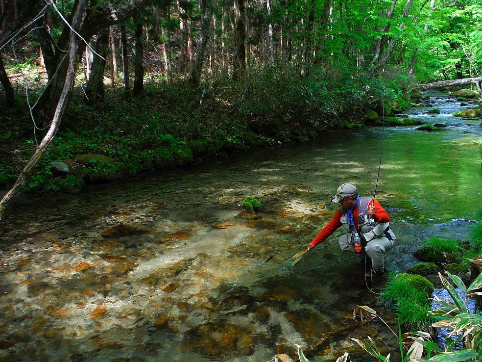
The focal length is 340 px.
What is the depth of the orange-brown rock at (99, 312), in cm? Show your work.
Edges: (90, 314), (106, 310)
Real size: about 18.6 cm
Apparent size = sqrt((106 - 90)^2 + (314 - 310)^2) = 16 px
Distance from the camera = focal length * real size / apparent size = 340 * 18.6 / 16 = 395.3 cm
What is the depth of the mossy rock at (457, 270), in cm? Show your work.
Edges: (444, 269), (469, 267)
Real size: about 32.9 cm
Apparent size = sqrt((469 - 444)^2 + (269 - 267)^2) = 25 px
Distance from the camera = focal length * real size / apparent size = 340 * 32.9 / 25 = 447.4 cm
